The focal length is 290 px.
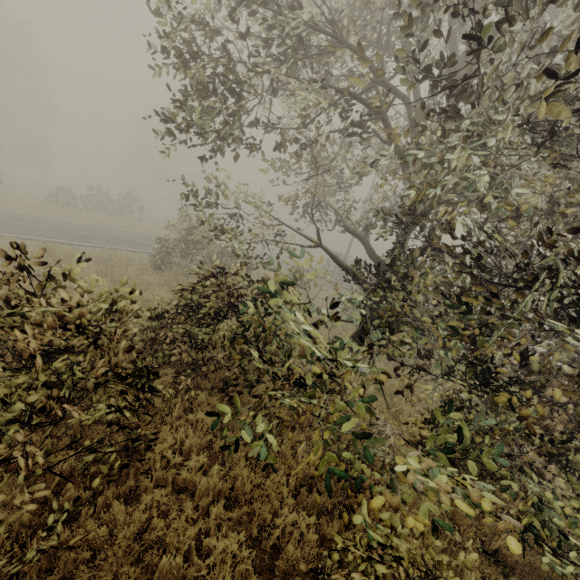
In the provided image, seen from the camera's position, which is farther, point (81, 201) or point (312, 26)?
point (81, 201)

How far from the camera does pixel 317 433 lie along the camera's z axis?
2586 mm

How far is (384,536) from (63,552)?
132 inches

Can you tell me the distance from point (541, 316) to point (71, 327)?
16.4 feet

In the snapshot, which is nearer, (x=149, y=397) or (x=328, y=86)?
(x=328, y=86)

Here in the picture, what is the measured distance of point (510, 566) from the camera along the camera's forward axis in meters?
4.77

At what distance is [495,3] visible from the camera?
208 centimetres

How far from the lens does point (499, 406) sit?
4.68 meters

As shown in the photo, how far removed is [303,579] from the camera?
254 cm

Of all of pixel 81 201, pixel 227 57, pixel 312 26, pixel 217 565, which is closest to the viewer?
pixel 217 565

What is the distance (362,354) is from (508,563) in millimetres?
3887

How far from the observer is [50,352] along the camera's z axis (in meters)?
3.51

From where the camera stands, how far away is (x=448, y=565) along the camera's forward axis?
4.40 meters

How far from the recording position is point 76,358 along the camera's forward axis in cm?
630

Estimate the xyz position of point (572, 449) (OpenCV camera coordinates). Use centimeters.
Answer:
(410, 231, 421)

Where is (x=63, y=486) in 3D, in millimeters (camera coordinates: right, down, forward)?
(-3067, 2661, 3934)

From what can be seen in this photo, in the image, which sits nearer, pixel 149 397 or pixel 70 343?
pixel 70 343

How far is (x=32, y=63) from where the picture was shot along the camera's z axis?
30984 mm

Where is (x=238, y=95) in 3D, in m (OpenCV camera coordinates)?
(-0.97, -3.67, 5.48)

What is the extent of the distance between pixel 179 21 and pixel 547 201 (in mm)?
6797

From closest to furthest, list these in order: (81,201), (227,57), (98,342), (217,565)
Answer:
(98,342), (217,565), (227,57), (81,201)

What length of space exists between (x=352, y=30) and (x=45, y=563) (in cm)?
968
